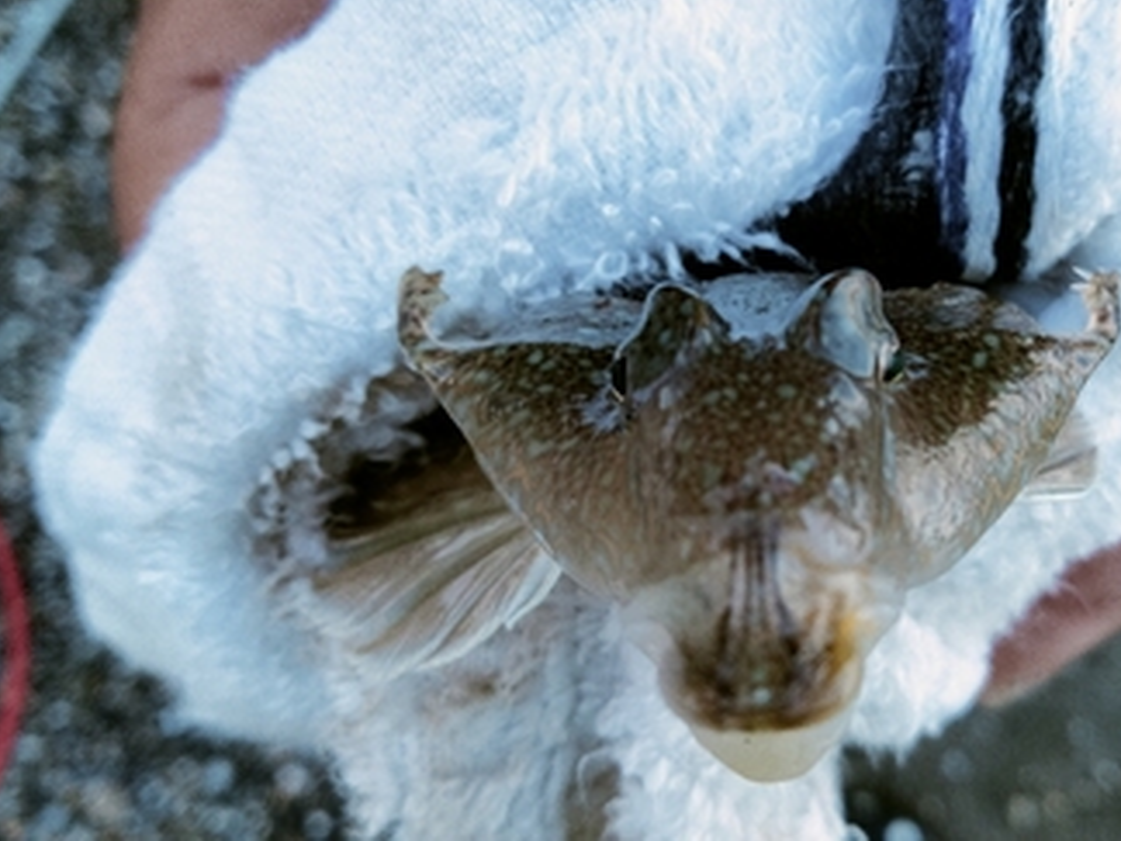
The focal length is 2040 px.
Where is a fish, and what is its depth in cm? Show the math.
Pixel: (717, 479)
Edges: (337, 548), (1077, 417)
Size in the image = sqrt((1077 - 337)**2 + (548 - 417)**2) = 752 px
True size ~ 8.0 cm
Depth = focal length * true size / size in the image = 2040 * 8.0 / 752 = 21.7 cm
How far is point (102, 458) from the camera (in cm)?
28.0
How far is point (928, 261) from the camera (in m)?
0.270
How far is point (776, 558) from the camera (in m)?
0.203
